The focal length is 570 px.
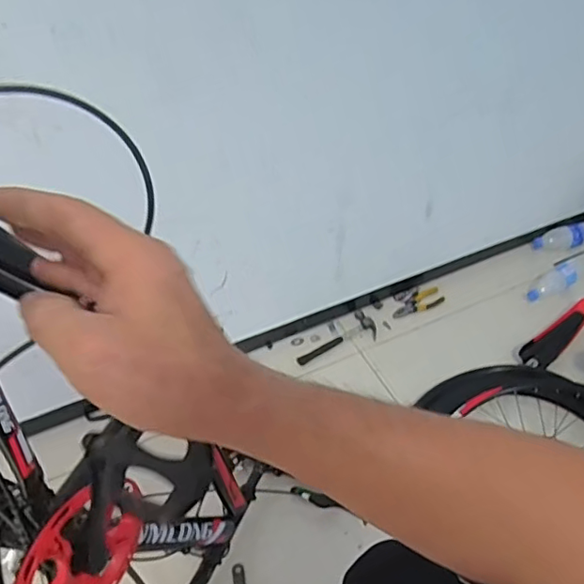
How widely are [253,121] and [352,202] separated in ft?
0.975

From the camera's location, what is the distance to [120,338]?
252 mm

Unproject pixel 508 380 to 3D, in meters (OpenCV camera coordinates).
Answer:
(0.521, 0.211, 1.297)

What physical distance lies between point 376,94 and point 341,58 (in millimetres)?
142

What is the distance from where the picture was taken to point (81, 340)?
0.252 m

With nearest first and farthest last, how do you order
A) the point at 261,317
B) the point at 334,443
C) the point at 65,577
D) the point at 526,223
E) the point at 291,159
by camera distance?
the point at 334,443
the point at 65,577
the point at 291,159
the point at 261,317
the point at 526,223

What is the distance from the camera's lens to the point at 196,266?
3.954 feet

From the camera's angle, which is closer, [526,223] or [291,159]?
[291,159]

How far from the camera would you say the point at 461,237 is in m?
1.513

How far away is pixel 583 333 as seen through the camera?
4.647 ft

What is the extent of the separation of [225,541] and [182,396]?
0.836 metres

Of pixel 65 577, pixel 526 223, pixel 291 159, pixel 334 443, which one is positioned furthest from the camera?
pixel 526 223

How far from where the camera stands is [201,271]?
121.5cm

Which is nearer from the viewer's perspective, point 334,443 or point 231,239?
point 334,443

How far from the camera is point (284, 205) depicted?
1259mm

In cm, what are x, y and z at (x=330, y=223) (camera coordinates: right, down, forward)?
(9.3, -15.0, 130.9)

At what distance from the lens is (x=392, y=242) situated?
55.94 inches

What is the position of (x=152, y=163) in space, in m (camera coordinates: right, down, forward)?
(-0.241, -0.222, 1.094)

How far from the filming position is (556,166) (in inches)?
58.24

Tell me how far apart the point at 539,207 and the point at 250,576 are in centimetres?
120.9

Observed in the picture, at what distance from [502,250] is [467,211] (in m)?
0.206

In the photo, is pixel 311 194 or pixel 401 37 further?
pixel 401 37

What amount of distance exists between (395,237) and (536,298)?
444 millimetres
